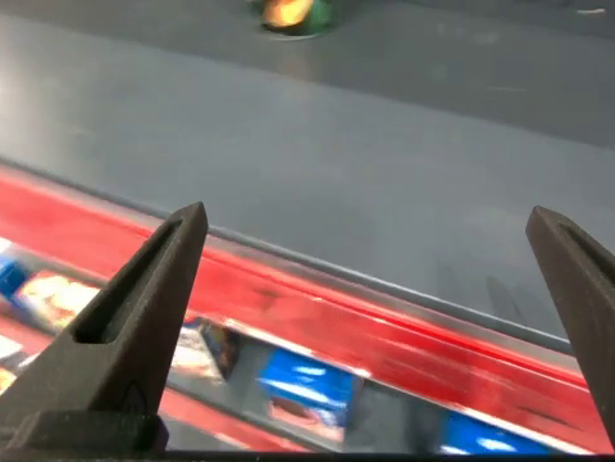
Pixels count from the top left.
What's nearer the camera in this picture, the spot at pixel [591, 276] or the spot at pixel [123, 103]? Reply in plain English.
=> The nearer one is the spot at pixel [591, 276].
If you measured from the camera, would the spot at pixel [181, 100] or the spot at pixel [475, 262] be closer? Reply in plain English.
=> That's the spot at pixel [475, 262].
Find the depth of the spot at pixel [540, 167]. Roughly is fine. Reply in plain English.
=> It's about 26 cm away.
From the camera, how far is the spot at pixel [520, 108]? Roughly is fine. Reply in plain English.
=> Estimated at 31 cm.
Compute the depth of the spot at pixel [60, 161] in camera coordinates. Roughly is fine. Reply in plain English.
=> Roughly 27 cm.
